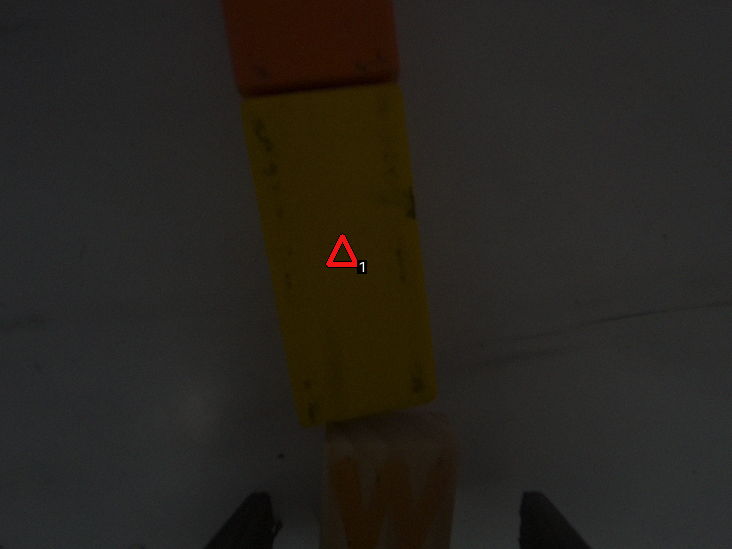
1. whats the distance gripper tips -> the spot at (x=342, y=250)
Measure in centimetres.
6.2 centimeters
